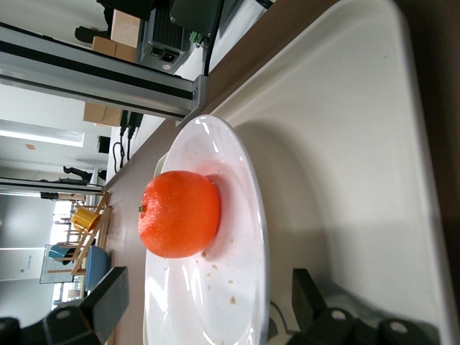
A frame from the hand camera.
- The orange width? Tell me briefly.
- Roughly 6.2 cm.
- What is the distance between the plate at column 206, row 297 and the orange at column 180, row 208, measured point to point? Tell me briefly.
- Somewhere around 8.6 cm.
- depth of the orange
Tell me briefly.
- Maybe 20.3 cm.
